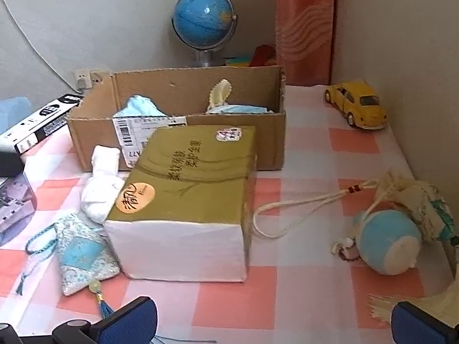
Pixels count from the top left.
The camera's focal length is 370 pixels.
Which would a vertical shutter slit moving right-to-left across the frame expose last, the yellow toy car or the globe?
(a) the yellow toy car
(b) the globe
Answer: (b) the globe
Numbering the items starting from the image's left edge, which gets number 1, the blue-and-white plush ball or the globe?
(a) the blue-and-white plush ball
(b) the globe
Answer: (b) the globe
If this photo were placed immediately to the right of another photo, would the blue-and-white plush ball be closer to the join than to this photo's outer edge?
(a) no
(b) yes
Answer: (a) no
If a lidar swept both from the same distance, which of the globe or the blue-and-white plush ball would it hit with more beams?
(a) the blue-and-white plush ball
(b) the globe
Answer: (b) the globe
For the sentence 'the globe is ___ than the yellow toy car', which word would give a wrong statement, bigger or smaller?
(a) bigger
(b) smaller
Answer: (b) smaller
